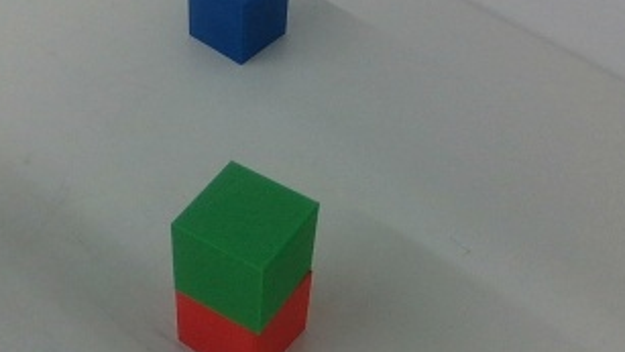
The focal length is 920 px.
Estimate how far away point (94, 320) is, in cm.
50.2
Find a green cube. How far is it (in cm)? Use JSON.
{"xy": [245, 228], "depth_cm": 41.4}
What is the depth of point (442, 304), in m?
0.52
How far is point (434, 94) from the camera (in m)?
0.64
